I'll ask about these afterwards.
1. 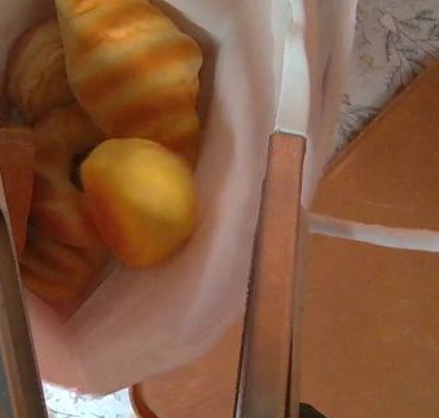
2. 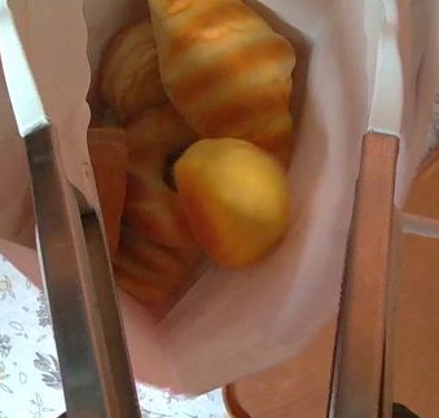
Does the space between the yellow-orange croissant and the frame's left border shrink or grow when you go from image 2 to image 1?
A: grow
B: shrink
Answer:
B: shrink
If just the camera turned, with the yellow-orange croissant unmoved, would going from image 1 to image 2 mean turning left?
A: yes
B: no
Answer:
A: yes
